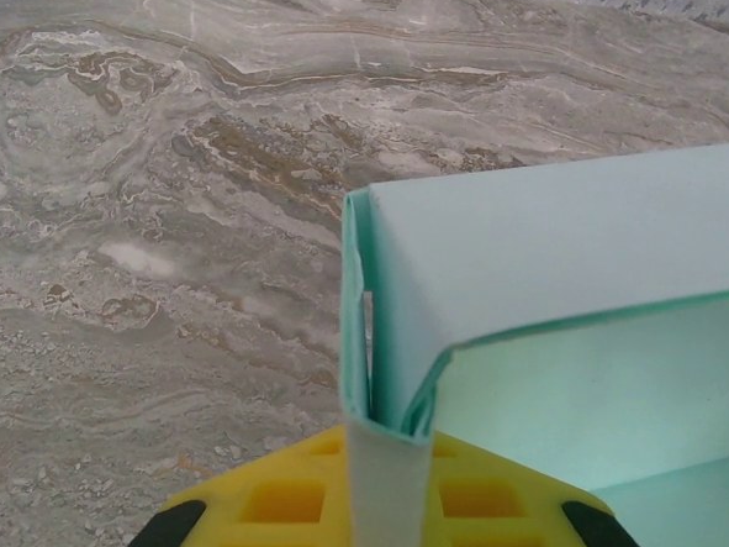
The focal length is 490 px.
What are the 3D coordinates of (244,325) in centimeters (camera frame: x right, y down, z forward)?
(-5.3, 2.3, 21.6)

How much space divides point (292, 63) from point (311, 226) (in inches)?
4.98

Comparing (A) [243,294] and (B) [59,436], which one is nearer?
(B) [59,436]

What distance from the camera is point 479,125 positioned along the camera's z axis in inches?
12.73

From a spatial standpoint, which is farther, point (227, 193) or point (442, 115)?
point (442, 115)

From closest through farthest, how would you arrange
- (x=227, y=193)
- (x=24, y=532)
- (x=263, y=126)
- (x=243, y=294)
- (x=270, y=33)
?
1. (x=24, y=532)
2. (x=243, y=294)
3. (x=227, y=193)
4. (x=263, y=126)
5. (x=270, y=33)

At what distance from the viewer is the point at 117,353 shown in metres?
0.198

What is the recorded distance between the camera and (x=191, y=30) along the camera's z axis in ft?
0.993

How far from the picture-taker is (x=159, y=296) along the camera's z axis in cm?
21.3

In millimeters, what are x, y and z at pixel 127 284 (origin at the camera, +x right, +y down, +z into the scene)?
(-103, 5, 213)

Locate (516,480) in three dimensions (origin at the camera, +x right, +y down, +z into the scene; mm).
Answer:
(22, 29, 68)

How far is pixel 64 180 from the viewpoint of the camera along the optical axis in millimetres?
230

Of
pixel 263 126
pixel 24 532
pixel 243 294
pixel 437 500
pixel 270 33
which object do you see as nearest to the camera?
pixel 437 500

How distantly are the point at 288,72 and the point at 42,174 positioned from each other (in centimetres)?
15.1

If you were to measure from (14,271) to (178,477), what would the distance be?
112 mm

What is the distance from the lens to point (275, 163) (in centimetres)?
26.6

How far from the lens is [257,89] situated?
0.290m

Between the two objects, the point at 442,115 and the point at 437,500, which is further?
the point at 442,115

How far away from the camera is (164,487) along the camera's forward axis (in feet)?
0.585

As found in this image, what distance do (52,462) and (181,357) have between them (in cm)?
5.6

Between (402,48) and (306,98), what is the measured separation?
3.81 inches

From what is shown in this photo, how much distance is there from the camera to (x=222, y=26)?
0.312m

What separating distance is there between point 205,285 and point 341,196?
88 mm
